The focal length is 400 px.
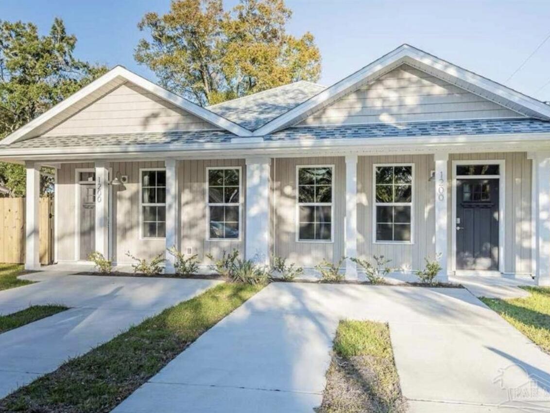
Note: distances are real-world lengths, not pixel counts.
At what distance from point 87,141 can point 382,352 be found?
25.8ft

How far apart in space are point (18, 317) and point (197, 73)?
2320cm

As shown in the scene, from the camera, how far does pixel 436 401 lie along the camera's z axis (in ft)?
9.86

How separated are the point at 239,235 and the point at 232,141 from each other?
8.16 ft

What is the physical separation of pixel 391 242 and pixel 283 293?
3.22 metres

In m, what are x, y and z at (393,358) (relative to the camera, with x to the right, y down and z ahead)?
(1.15, 1.47, 3.89)

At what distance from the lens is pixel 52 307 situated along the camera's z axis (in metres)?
5.75

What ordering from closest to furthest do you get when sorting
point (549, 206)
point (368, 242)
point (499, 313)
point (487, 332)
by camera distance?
point (487, 332), point (499, 313), point (549, 206), point (368, 242)

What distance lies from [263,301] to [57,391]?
354 cm

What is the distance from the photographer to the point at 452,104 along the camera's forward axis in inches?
326

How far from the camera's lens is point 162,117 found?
30.8 feet

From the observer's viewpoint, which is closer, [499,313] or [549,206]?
[499,313]

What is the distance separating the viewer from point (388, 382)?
10.9ft

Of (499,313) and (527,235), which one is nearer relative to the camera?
(499,313)

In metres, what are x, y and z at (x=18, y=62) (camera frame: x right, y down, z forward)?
(-13.47, -7.56, 20.63)

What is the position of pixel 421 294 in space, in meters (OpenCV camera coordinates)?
(2.49, 1.50, 6.83)

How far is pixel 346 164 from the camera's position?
8.34 meters

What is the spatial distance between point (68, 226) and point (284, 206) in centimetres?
569

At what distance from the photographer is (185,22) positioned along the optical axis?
24932 millimetres

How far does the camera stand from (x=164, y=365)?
3.67 metres

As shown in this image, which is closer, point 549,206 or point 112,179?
point 549,206

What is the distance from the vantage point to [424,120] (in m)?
8.29

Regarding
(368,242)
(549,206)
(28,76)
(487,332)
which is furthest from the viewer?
(28,76)
